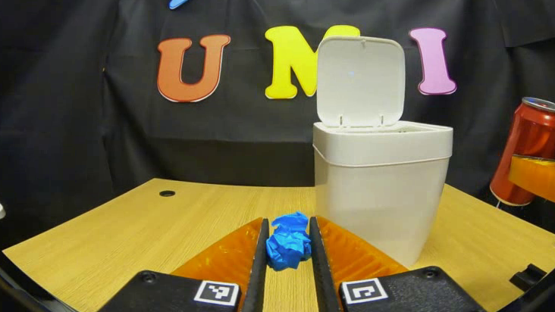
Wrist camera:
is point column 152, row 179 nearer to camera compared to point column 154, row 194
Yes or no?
No.
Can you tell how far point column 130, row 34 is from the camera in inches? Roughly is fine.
29 inches.
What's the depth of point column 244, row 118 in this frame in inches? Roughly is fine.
31 inches.
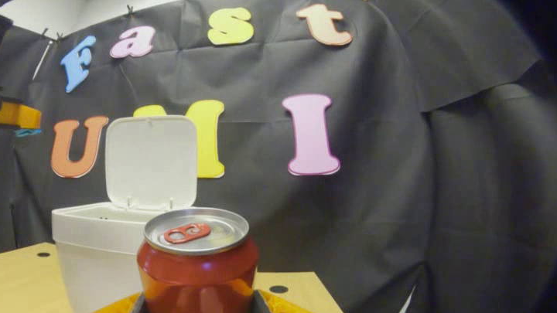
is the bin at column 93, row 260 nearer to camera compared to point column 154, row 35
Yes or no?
Yes.
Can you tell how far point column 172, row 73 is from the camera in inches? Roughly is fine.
34 inches.
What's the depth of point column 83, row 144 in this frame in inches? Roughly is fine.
31 inches.
